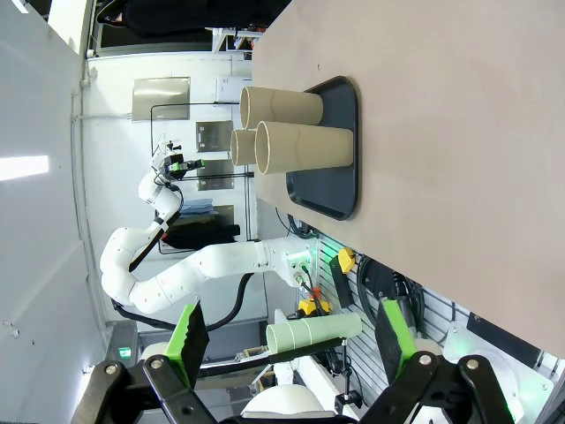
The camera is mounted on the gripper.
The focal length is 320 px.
**Question:** From the camera's point of view, is the spot at pixel (70,377) more than 4.3 metres away?
Options: Yes | No
**Answer:** No

**Question:** How much distance separates the camera from the cups at (291,133)?
Options: 0.48 metres | 1.03 metres | 0.22 metres
**Answer:** 0.48 metres

**Question:** Tell me how far into the scene the spot at pixel (297,18) sits, measured from the camera.
Options: 2.51 metres | 1.07 metres | 1.64 metres | 0.70 metres
**Answer:** 0.70 metres

**Question:** whats closer to the camera the spot at pixel (13,285) or the spot at pixel (83,31)
Options: the spot at pixel (13,285) | the spot at pixel (83,31)
**Answer:** the spot at pixel (13,285)

**Question:** the camera and the spot at pixel (355,378) less than 0.46 metres apart?
Options: No | Yes
**Answer:** No

